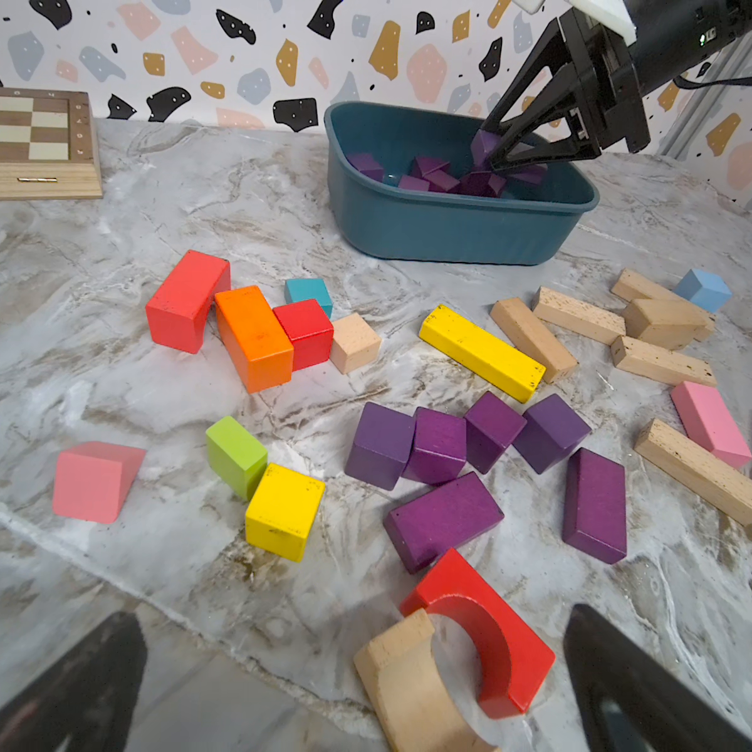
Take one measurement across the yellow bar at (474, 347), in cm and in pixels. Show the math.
Actual span ≈ 8.9 cm
Opposite edges: (426, 317), (537, 387)
Apparent span = √((537 - 426)² + (387 - 317)²) = 131 px
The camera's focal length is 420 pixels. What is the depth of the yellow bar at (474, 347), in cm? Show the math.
Distance from the camera = focal length × actual span / apparent span = 420 × 8.9 / 131 = 28.5 cm
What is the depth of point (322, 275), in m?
0.343
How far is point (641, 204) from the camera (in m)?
0.558
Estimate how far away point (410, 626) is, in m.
0.170
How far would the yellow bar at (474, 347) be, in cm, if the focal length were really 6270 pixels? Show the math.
Distance from the camera = focal length × actual span / apparent span = 6270 × 8.9 / 131 = 426.0 cm
